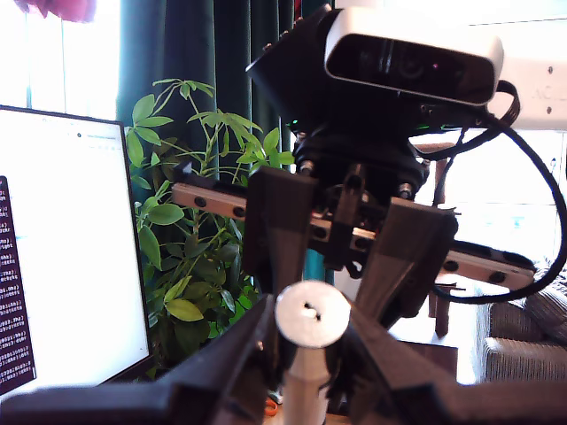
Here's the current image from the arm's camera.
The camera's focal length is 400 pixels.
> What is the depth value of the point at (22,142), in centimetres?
~38.8 centimetres
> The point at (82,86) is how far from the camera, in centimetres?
~84.8 centimetres
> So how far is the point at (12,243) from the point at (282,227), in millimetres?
~333 millimetres
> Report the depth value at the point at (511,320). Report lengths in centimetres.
~254.7 centimetres
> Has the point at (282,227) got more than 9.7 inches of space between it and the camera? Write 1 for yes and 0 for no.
0
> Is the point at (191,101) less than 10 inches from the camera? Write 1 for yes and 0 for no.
0
